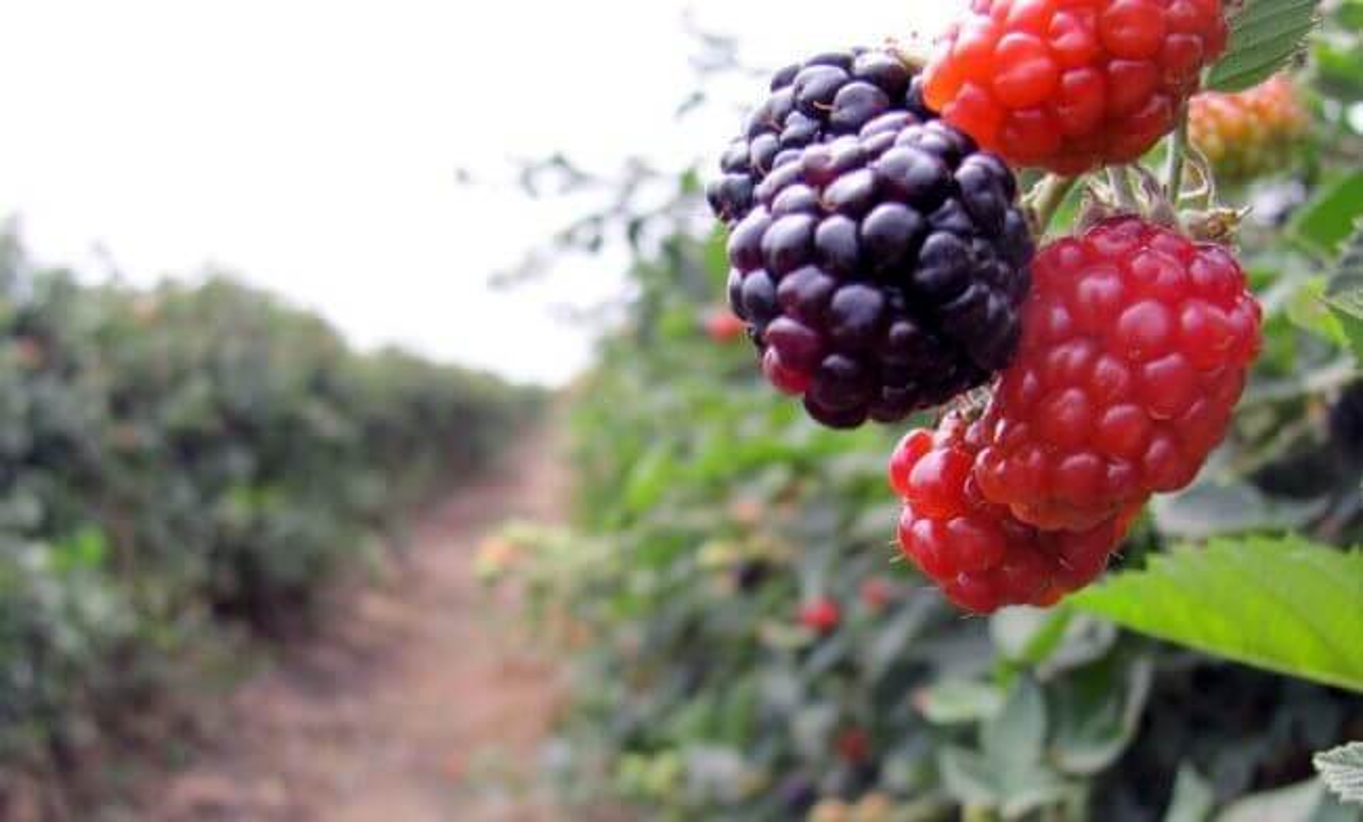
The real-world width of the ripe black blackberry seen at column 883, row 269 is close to 2.2 cm.
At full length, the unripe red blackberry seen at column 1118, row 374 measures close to 2.4 cm.
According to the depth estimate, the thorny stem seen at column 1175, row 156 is 15.4 cm from the camera.
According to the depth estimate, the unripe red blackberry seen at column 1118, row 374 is 14.8 cm from the camera.
